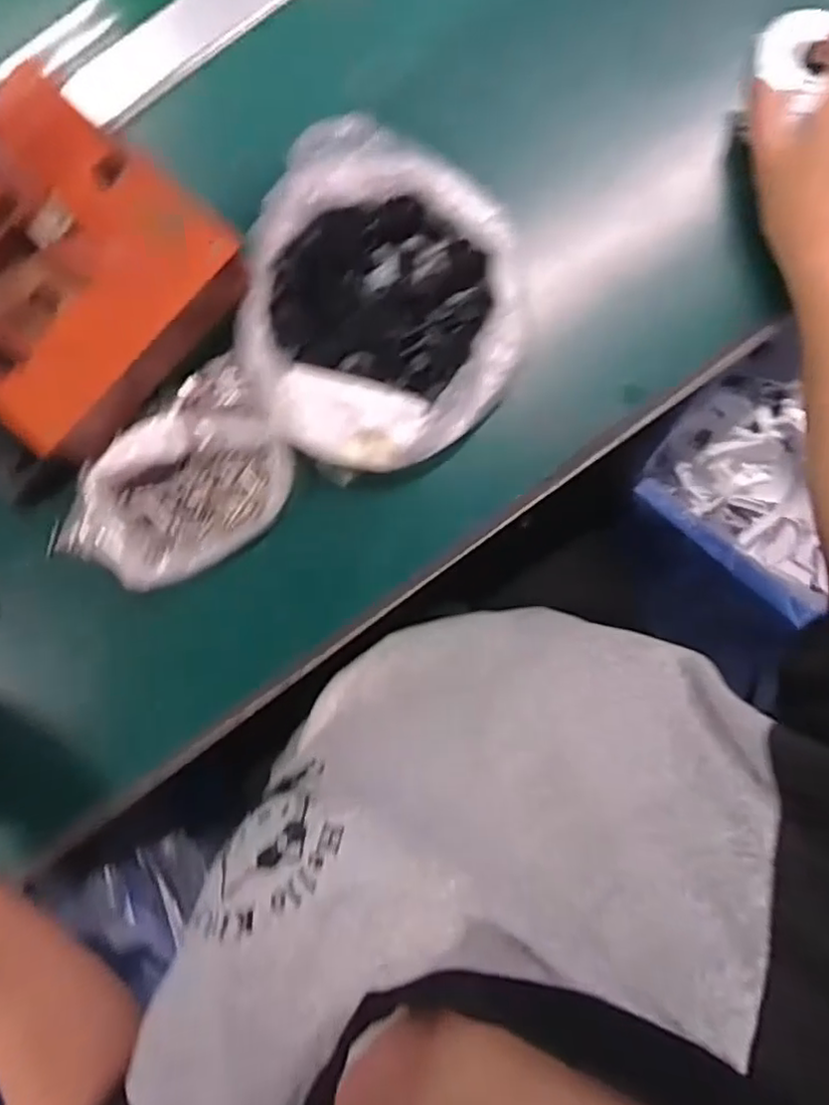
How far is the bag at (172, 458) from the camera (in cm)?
39.6
